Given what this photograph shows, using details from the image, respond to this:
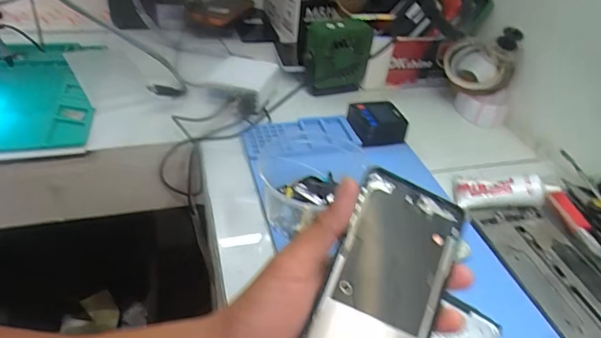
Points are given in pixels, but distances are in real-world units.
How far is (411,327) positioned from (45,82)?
596mm

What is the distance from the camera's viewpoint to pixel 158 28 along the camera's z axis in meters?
0.700

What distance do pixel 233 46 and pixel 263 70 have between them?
0.130m

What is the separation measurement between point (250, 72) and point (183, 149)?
0.787 feet

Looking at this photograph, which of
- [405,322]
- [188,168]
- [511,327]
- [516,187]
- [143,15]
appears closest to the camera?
[405,322]

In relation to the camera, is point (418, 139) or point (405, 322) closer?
point (405, 322)

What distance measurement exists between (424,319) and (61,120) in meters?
0.500

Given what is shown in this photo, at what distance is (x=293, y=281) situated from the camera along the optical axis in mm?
226

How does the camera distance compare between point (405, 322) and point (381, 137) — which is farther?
point (381, 137)

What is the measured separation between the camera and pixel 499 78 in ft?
1.914

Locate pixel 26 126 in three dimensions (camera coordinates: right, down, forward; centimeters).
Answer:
(-34.7, -5.4, 51.8)

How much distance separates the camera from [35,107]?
0.549m

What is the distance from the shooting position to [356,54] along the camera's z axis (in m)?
0.633

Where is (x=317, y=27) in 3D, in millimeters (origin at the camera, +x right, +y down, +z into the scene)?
(24, -204, 591)

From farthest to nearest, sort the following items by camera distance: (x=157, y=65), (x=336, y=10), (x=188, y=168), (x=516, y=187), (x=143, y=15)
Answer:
(x=336, y=10), (x=143, y=15), (x=157, y=65), (x=188, y=168), (x=516, y=187)

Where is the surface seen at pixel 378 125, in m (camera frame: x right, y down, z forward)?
(0.104, -0.059, 0.545)

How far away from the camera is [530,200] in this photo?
1.475ft

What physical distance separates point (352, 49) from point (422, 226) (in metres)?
0.426

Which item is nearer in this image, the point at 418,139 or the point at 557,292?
the point at 557,292

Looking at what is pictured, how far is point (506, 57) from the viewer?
571 millimetres

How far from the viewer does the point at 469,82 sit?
58.9 cm

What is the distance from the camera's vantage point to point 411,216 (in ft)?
0.852

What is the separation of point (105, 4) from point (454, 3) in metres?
0.580
